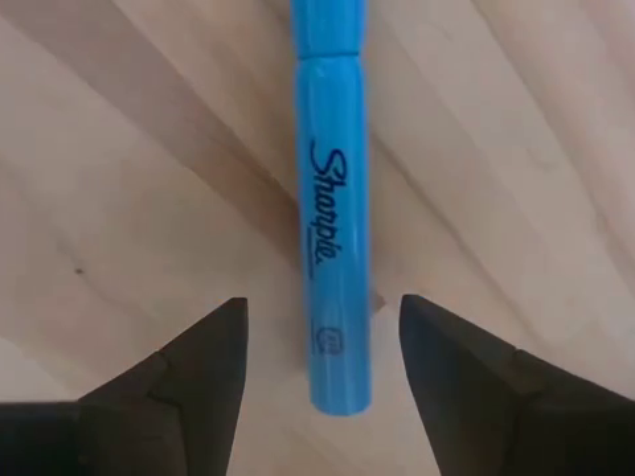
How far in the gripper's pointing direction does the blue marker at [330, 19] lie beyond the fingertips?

0.5 cm.

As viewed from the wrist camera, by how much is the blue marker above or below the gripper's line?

6.8 cm up.

